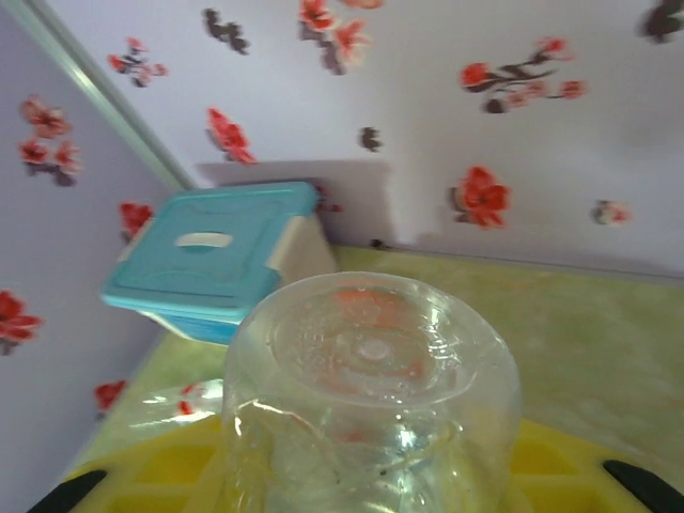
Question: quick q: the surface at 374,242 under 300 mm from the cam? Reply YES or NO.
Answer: NO

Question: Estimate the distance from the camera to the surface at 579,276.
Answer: 574 mm

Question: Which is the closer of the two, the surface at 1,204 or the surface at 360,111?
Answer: The surface at 360,111

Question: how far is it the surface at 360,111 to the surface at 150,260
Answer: 403 mm

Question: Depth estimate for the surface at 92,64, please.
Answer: 694 mm

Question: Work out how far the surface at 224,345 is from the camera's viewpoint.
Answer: 735 mm

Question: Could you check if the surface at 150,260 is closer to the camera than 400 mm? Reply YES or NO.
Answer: NO

